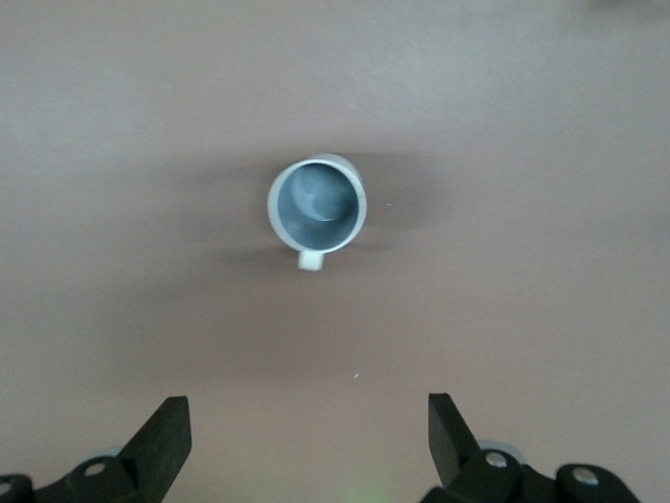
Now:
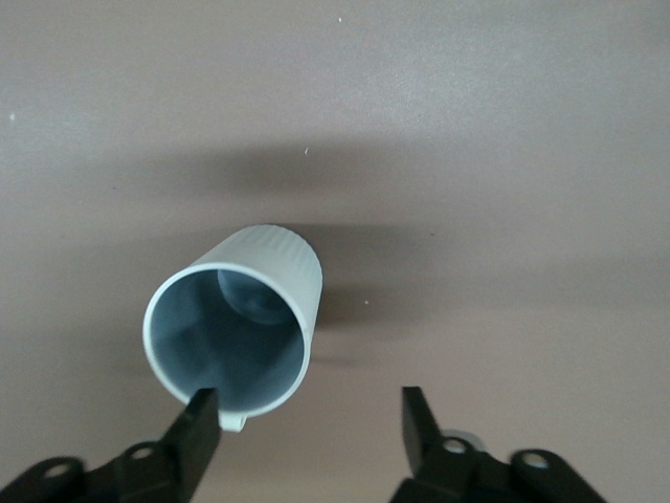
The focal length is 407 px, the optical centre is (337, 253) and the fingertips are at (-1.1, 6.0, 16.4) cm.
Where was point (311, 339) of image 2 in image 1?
[364, 204]
